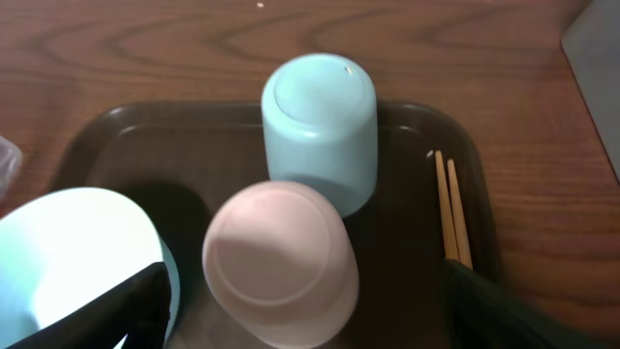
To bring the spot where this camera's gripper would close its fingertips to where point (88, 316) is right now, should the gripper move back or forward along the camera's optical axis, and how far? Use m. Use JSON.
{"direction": "back", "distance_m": 0.032}

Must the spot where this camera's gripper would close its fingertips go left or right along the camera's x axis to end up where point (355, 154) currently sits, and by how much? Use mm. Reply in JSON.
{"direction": "right", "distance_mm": 25}

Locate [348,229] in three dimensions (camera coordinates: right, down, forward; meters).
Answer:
(0.027, 0.037, 0.205)

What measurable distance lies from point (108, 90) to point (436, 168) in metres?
0.29

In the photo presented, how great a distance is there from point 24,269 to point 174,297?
0.294ft

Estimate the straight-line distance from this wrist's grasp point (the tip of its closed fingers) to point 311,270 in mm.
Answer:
18

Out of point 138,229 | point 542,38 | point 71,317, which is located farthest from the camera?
point 542,38

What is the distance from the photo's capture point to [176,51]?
30.5 cm

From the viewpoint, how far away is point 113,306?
68 millimetres

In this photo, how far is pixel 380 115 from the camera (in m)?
0.24

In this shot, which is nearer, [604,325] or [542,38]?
[604,325]

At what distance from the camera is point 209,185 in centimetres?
22.8

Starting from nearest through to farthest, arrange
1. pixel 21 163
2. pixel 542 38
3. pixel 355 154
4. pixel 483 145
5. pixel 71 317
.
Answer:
pixel 71 317
pixel 355 154
pixel 483 145
pixel 21 163
pixel 542 38

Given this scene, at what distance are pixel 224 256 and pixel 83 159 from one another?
0.19 m

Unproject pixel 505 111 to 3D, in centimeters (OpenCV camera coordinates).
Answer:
(15.3, -4.7, 24.0)

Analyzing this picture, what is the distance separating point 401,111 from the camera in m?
0.23

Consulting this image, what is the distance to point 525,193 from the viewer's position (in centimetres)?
20.8

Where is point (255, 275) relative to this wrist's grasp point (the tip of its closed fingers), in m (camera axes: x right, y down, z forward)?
(-0.019, 0.002, 0.019)

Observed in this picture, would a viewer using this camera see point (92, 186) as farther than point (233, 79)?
No

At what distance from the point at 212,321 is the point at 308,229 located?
0.11 metres

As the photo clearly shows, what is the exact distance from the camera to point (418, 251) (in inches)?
7.65

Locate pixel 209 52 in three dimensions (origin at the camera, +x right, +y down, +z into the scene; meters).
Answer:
(-0.094, -0.115, 0.301)

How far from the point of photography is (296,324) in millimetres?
114

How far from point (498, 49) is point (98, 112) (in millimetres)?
355

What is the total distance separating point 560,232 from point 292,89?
18.7 cm

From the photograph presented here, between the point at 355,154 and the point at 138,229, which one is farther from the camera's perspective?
the point at 138,229

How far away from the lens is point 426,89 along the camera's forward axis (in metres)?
0.26
